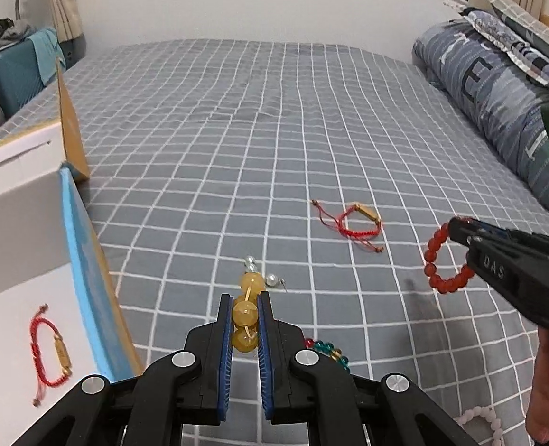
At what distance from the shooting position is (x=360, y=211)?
0.385 meters

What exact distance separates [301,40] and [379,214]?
93.7 cm

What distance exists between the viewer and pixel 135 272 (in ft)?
0.918

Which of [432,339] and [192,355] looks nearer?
[192,355]

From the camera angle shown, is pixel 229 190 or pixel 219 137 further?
pixel 219 137

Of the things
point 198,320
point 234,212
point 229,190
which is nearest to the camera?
point 198,320

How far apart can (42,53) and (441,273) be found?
53.55 inches

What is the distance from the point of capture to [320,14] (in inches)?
35.97

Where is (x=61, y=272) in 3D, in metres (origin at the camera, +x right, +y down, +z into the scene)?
(-0.239, 0.055, 0.263)

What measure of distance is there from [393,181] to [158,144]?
1.375 feet

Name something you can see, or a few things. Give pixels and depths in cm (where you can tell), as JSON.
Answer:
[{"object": "bed", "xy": [293, 112], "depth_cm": 63.6}, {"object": "red bead bracelet", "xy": [441, 263]}, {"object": "grey checked bedsheet", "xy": [245, 136], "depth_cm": 53.3}]

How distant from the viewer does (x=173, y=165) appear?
0.439 meters

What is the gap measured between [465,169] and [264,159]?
1.471ft

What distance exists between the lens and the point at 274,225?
1.160 ft

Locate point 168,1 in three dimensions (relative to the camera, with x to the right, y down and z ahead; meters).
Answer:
(-0.390, -0.891, 0.854)

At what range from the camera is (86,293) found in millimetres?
136

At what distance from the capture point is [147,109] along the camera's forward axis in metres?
0.619

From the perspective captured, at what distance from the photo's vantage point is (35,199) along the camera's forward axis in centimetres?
20.6
